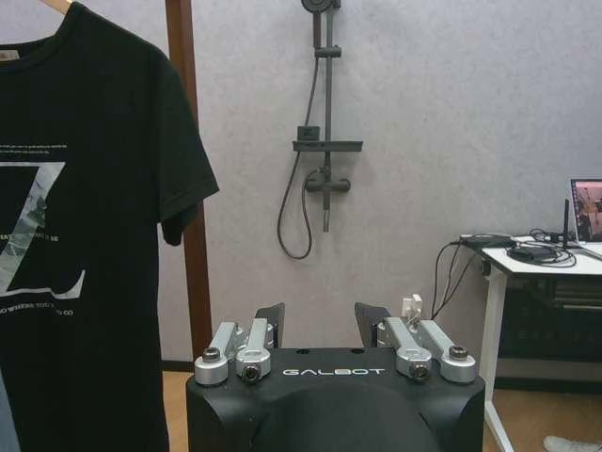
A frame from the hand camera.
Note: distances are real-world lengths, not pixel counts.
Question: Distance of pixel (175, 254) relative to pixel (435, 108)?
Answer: 1.35 m

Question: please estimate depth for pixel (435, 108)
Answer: 1.41 m

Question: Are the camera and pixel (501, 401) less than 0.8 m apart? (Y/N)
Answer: N

